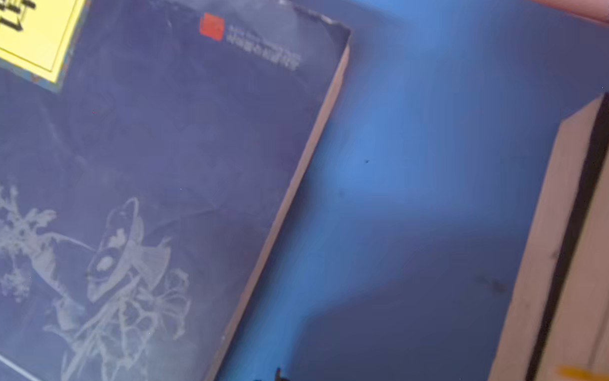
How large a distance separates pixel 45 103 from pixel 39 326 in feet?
0.213

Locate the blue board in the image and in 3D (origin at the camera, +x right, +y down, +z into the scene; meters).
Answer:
[419,134], at (0.042, -0.019, 0.133)

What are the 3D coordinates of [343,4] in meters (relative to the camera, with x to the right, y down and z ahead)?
(0.015, -0.071, 0.145)

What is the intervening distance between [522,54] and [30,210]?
0.597 ft

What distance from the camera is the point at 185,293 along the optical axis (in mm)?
92

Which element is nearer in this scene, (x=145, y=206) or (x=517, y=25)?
(x=145, y=206)

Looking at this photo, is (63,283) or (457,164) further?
(457,164)

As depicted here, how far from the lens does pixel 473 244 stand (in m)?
0.123

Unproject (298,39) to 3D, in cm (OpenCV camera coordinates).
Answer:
(-0.3, -4.2, 10.3)

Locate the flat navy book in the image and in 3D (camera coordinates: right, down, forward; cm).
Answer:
(57,150), at (-7.8, -1.2, 9.8)

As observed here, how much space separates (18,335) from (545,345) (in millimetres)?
150

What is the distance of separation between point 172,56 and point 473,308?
124 mm

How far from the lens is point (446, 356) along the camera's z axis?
0.372ft

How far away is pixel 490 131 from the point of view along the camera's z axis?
13.4 centimetres

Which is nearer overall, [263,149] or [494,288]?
[263,149]

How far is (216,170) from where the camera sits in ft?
0.322

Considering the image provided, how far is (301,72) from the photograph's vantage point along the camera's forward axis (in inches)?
4.02

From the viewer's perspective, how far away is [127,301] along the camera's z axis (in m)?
0.091

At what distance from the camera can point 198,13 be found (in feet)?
0.341
